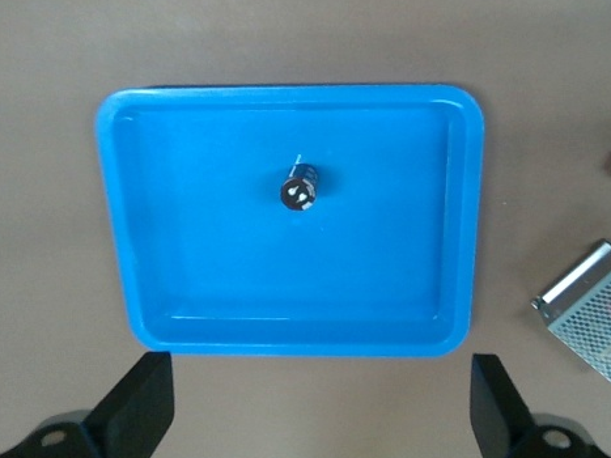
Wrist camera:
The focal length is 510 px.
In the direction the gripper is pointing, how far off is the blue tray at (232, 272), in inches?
~13 in.
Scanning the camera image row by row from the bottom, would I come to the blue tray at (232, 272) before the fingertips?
No.
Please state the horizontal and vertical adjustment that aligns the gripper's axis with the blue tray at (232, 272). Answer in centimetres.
Left 11 cm and down 5 cm.
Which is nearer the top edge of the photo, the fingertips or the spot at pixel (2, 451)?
The fingertips.
